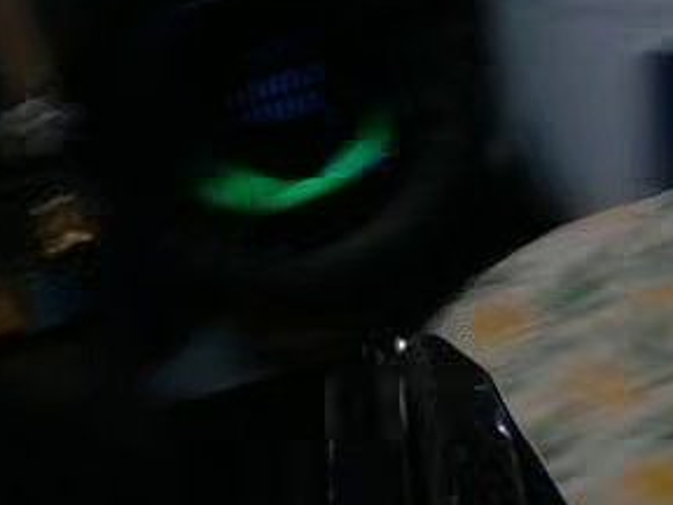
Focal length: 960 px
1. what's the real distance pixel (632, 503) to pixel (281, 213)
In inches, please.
6.5 inches
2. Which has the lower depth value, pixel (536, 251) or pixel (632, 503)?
pixel (632, 503)
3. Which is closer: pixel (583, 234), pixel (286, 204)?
pixel (583, 234)
